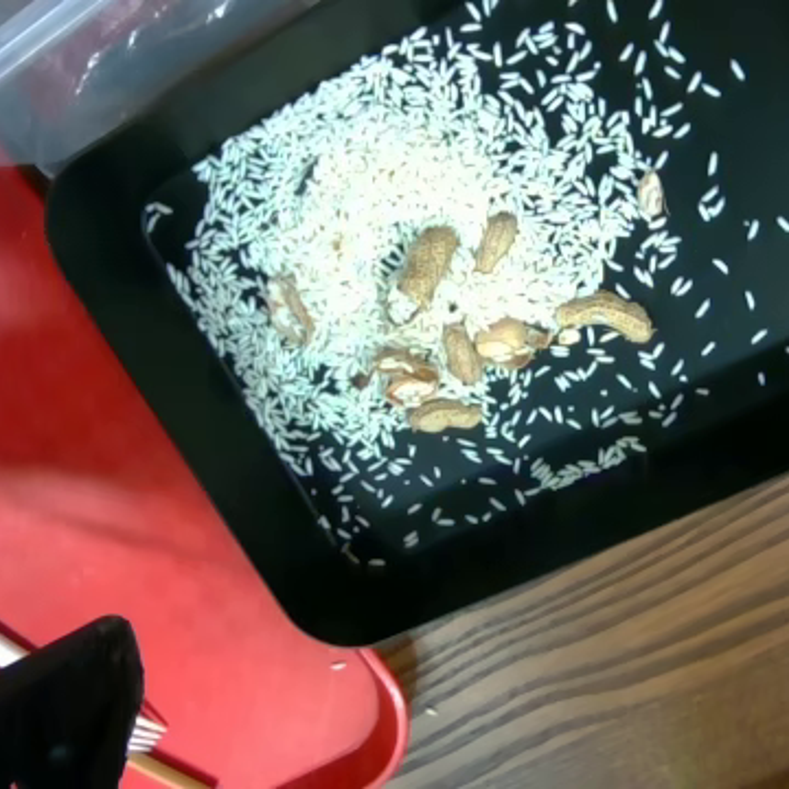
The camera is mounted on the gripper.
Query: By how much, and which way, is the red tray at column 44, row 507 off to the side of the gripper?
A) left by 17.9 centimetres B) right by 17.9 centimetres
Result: A
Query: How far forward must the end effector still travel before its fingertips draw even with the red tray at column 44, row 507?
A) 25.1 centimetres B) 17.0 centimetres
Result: B
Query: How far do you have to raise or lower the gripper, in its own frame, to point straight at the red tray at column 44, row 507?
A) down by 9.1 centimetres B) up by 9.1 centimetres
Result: A
